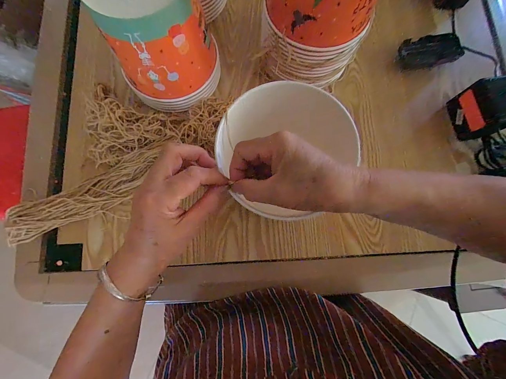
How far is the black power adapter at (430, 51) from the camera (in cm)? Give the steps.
Edges: (396, 60), (463, 47)
Real span ≈ 12.7 cm
Span in the image = √((463 - 396)² + (60 - 47)²) = 68 px
Focal length ≈ 230 px
Distance from the camera = focal length × real span / span in the image = 230 × 12.7 / 68 = 43.0 cm
